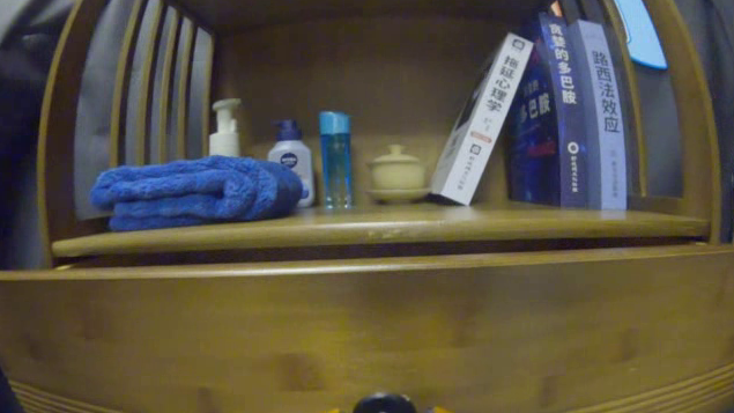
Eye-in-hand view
pixel of the blue cap ... (288, 128)
nearer the camera, pixel (380, 35) or the small lidded ceramic pot ... small lidded ceramic pot
true distance pixel (446, 196) to pixel (128, 175) (cm) ... 33.1
viewer distance to pixel (158, 137) (cm) ... 42.2
sensor-to-folded blue towel distance (cm) ... 29.3
farther target (pixel (417, 354), the white pump bottle) ... white pump bottle
